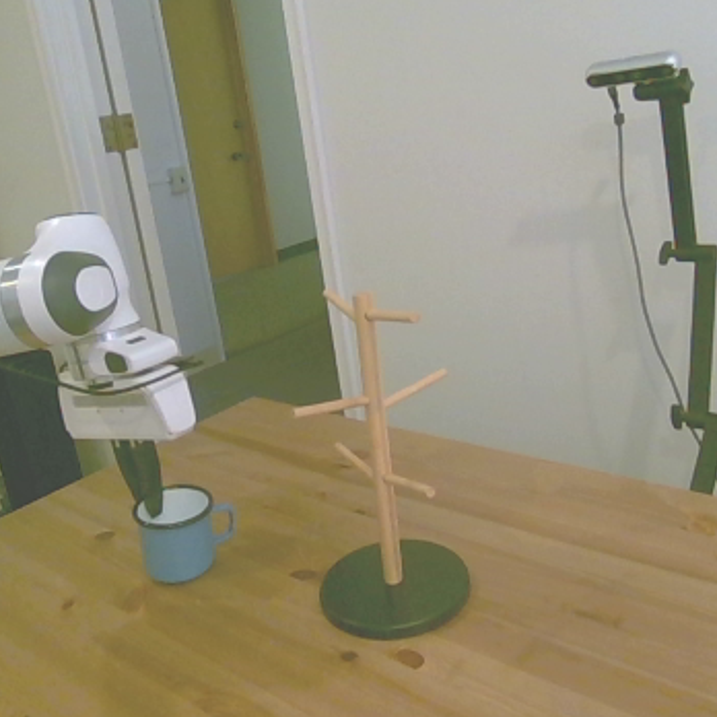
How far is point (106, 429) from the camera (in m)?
0.919
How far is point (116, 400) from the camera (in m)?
0.898
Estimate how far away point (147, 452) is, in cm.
91.6
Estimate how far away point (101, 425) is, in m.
0.922
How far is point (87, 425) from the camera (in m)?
0.939
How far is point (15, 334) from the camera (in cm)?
78.1
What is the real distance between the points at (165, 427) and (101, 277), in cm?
16.9
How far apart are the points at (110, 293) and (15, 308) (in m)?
0.095
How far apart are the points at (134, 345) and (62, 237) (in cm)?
13.3
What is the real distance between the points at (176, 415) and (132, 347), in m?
0.086
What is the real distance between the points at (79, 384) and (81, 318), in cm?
16.8
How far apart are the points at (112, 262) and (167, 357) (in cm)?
11.9
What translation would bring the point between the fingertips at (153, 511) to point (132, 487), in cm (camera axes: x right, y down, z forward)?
-2.1, -3.1, -0.9
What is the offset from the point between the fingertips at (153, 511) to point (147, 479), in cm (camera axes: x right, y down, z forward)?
-0.1, -4.3, -2.1
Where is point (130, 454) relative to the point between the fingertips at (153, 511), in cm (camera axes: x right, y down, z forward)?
-1.9, -7.1, -2.4
